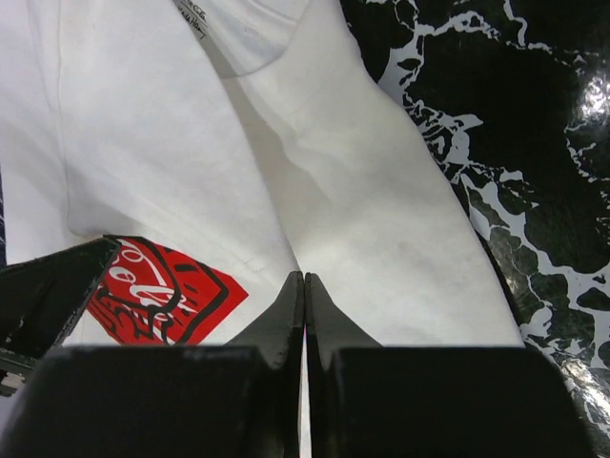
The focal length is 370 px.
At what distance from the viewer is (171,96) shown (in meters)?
0.198

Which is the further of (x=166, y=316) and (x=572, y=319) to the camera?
(x=166, y=316)

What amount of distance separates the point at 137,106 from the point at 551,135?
20.4 cm

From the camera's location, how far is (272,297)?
241mm

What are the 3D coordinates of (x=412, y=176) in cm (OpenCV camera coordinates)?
(4.3, -2.3, 15.6)

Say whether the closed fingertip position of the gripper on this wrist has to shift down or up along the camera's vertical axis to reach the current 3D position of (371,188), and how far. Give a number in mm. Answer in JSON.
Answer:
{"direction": "up", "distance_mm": 39}

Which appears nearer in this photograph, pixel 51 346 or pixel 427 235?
pixel 427 235

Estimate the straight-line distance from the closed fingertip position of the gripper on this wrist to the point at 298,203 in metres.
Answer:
0.055

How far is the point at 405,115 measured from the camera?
5.76 inches

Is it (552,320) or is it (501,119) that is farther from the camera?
(552,320)

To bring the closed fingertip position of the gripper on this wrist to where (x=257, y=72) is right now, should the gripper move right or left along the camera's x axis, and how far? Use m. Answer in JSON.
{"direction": "left", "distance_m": 0.021}

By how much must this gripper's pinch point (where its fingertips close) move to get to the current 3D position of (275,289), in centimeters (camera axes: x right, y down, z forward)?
(-1.9, 1.6, 8.6)

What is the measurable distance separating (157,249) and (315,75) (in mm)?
190

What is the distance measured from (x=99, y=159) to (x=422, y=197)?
0.705ft

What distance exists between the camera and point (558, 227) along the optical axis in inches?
5.49

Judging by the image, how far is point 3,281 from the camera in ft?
0.702

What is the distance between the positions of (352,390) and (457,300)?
15.7 centimetres

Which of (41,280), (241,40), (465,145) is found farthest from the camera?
(41,280)

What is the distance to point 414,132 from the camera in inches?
5.80

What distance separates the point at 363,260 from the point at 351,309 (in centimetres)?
3.6

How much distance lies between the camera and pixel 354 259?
193mm

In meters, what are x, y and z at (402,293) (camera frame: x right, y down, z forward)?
(0.047, 0.030, 0.189)

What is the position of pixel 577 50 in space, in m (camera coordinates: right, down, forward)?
(0.082, -0.056, 0.113)

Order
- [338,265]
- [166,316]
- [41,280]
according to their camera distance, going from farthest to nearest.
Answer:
1. [166,316]
2. [41,280]
3. [338,265]

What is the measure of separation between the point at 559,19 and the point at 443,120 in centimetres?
4.4

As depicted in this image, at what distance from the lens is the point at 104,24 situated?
7.72 inches

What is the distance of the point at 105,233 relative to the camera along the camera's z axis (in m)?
0.305
